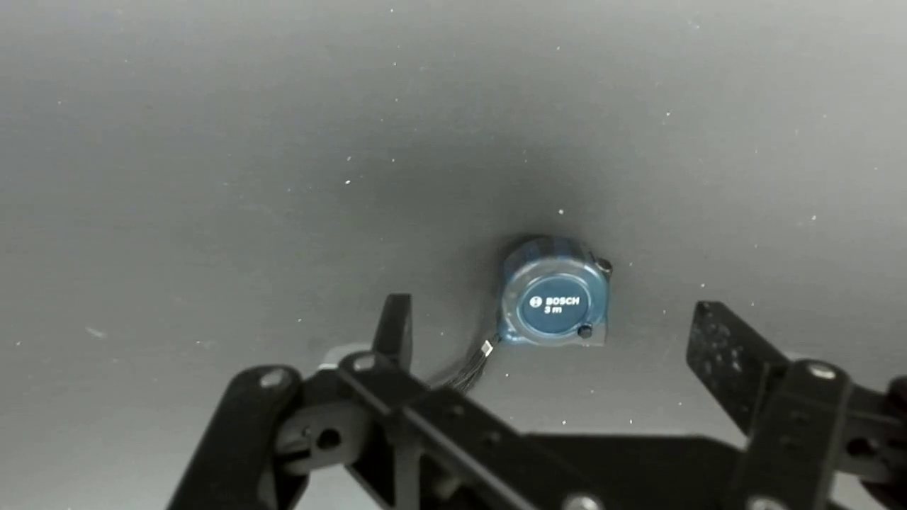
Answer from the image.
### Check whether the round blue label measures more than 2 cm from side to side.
Yes.

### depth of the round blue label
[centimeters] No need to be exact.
28 cm.

